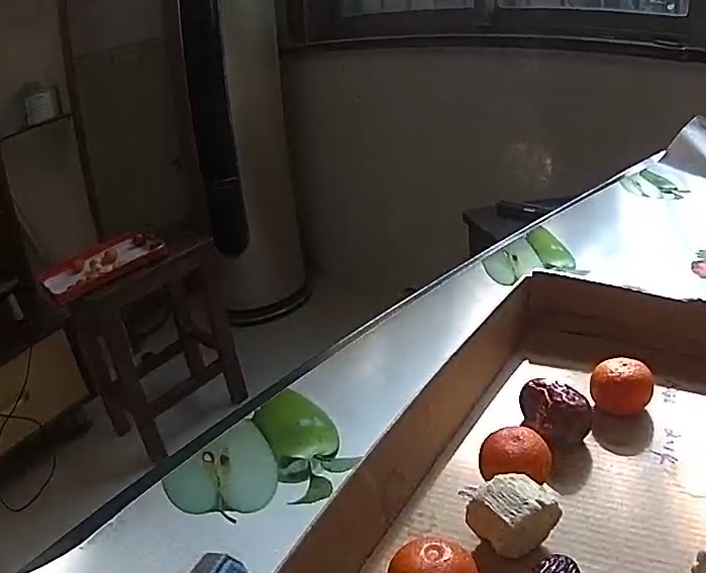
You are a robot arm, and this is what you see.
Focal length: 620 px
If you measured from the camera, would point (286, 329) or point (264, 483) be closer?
Point (264, 483).

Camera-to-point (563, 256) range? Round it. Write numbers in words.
Eighteen inches.

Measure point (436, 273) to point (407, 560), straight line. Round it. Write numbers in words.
Seventy inches.

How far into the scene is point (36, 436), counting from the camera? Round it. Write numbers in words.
Fifty-eight inches.

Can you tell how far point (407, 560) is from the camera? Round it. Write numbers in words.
Eight inches.

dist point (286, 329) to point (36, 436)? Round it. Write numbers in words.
Thirty-four inches.

